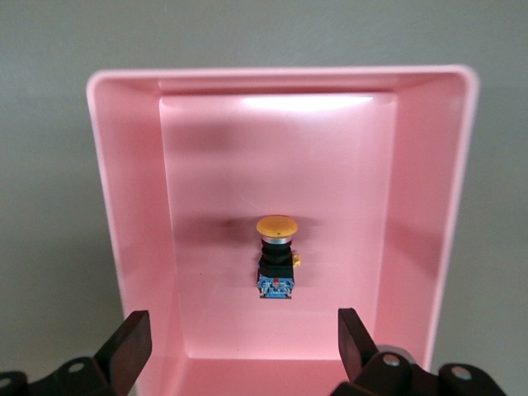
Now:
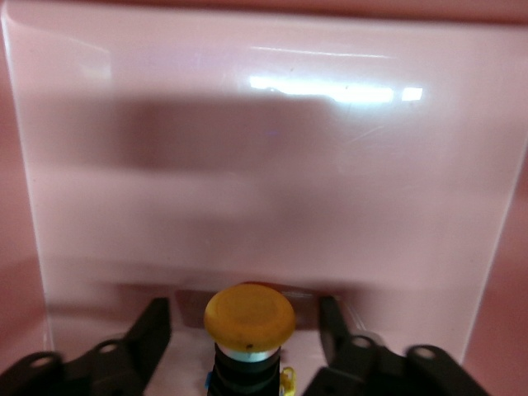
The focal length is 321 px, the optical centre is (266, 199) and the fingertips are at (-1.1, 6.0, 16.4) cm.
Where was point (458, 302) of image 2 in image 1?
[374, 224]
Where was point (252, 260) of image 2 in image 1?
[274, 204]
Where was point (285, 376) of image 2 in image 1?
[294, 255]
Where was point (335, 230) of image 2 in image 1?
[312, 187]
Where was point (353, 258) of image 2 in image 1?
[322, 201]
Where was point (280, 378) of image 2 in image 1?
[292, 256]
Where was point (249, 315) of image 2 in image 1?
[277, 224]
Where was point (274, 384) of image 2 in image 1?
[290, 258]
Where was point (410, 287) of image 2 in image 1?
[350, 216]
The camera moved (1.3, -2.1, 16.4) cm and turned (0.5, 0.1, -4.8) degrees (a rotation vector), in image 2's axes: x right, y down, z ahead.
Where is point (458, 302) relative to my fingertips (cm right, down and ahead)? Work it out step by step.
Match in image 1: (374, 224)
Lens distortion: small
With the camera's turn undone = (374, 224) rotated by (-0.5, -0.1, 4.8) degrees = (371, 236)
Shift in x = 371 - 458 = -87 px
Pixels from centre = 371 - 266 = 105 px
Depth = (focal length * move right - pixels from centre * move ahead) / shift = (321 * 1.3 - 105 * 16.4) / (-87) = (417.3 - 1722) / (-87) = -1304.7 / (-87) = 15.0 cm
Right of the camera: about 9.2 cm
Down from the camera: about 4.9 cm
Offset = (right, down, depth) - fingertips = (9.2, 4.9, 15.0) - (-1.1, 6.0, 16.4) = (10.3, -1.1, -1.4) cm
If I closed now, would that point be between the fingertips? no
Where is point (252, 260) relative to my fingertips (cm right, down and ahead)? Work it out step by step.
Match in image 1: (274, 204)
Lens distortion: small
With the camera's turn undone = (274, 204) rotated by (-0.5, -0.1, 4.8) degrees = (273, 207)
Shift in y = 207 - 260 = -53 px
Pixels from centre = 207 - 199 = 8 px
Depth = (focal length * move down - pixels from centre * move ahead) / shift = (321 * (-2.1) - 8 * 16.4) / (-53) = (-674.1 - 131.2) / (-53) = -805.3 / (-53) = 15.2 cm
Right of the camera = (x - centre x) * depth / focal length = (252 - 266) * 15.2 / 321 = -0.7 cm
Down from the camera = (y - centre y) * depth / focal length = (260 - 199) * 15.2 / 321 = 2.9 cm
Offset = (right, down, depth) - fingertips = (-0.7, 2.9, 15.2) - (-1.1, 6.0, 16.4) = (0.4, -3.1, -1.2) cm
If I closed now, would that point be between the fingertips? no
